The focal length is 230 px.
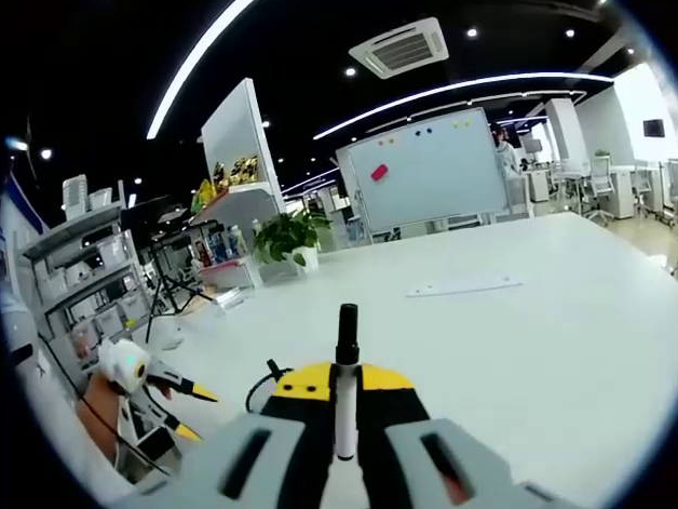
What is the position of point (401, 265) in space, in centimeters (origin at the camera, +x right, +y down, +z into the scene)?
(21.3, 3.7, 76.2)

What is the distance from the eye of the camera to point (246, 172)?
117.6 cm

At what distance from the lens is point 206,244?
137.5cm

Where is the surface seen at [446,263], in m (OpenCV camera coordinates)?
(0.330, 0.027, 0.645)

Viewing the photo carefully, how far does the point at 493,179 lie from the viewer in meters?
0.977

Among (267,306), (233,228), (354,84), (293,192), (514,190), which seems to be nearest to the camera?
(267,306)

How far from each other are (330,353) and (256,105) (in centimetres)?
148.5

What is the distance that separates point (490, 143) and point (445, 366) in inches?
46.86

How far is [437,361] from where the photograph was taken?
297 millimetres

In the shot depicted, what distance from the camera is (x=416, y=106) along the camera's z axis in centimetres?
381.9

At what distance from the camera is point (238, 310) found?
82.8cm

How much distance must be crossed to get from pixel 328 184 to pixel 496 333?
18.378ft

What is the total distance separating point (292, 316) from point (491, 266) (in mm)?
583

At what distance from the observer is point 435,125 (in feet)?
3.410

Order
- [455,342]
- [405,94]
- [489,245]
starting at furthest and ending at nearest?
[405,94] > [489,245] > [455,342]

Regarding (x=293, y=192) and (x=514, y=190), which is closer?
(x=514, y=190)

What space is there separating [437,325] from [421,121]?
1.158 metres

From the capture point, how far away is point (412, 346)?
35.6 cm

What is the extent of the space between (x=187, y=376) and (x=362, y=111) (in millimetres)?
4433

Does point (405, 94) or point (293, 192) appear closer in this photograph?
point (405, 94)

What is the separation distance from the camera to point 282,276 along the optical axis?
1.158 m

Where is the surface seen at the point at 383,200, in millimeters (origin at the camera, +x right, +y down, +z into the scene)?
(276, -335, 1362)
